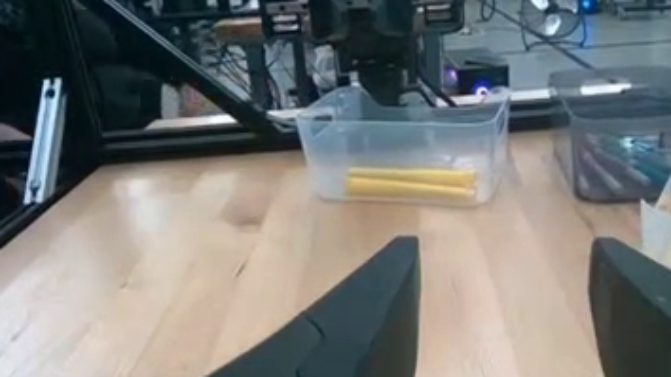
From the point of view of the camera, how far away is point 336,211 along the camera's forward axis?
1.751 feet

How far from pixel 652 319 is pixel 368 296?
37 millimetres

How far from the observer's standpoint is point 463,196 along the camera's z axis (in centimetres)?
52.3

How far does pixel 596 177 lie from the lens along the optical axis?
1.658ft

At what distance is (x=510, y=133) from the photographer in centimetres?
65.3

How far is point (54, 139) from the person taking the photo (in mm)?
709

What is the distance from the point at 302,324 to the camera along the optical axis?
0.075m

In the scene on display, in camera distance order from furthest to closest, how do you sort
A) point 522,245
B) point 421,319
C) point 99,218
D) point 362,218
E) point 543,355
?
point 99,218
point 362,218
point 522,245
point 421,319
point 543,355

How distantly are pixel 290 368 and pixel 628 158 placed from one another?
507mm

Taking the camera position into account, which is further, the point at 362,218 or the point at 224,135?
the point at 224,135

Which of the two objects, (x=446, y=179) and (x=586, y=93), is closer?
(x=446, y=179)

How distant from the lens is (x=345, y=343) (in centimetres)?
7.0

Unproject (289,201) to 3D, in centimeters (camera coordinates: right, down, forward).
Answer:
(-3.8, 1.2, 56.5)

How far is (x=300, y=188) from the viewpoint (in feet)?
1.934

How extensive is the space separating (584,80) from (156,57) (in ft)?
1.652

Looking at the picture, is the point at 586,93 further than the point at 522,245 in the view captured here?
Yes

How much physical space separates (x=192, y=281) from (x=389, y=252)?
38.2 centimetres

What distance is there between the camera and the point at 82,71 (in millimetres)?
750

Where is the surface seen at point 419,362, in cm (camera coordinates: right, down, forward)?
(4.8, 9.8, 34.5)

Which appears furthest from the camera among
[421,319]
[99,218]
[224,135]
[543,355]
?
[224,135]

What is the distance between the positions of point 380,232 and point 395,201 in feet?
0.187

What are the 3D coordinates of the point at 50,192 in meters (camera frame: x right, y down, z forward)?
(-0.276, 0.003, 0.666)

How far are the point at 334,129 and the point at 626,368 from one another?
0.480 meters
